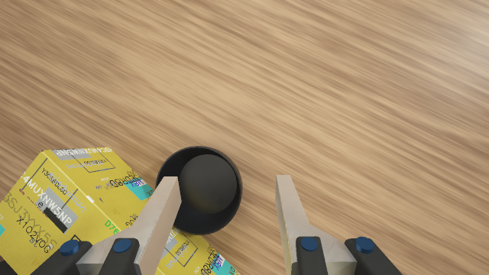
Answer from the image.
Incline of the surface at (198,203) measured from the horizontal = 0 degrees
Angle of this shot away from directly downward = 8 degrees
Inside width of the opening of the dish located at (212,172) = 8 centimeters
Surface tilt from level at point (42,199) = 0 degrees
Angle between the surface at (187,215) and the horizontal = 67 degrees
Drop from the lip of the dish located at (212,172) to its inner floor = 3 centimeters
